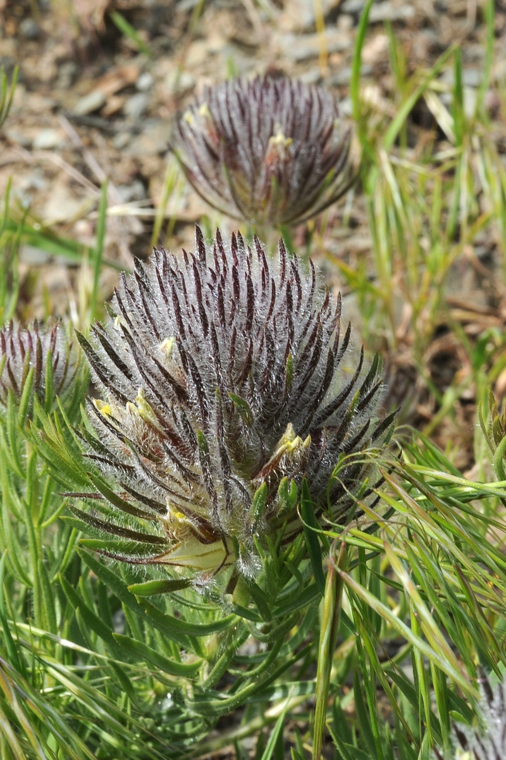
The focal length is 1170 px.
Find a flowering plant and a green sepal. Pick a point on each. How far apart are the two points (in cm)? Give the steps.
Flowering plant: pixel (226, 406), depth ≈ 23.1 cm
Green sepal: pixel (312, 536), depth ≈ 22.7 cm
Offset in the image plane ≈ 3.0 cm
Depth offset = 23.1 - 22.7 = 0.4 cm
Total distance = sqrt(offset in the image plane^2 + depth offset^2) = sqrt(3.0^2 + 0.4^2) = 3.0 cm
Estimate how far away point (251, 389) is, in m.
0.229
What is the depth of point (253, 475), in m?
0.233
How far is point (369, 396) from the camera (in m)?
0.238
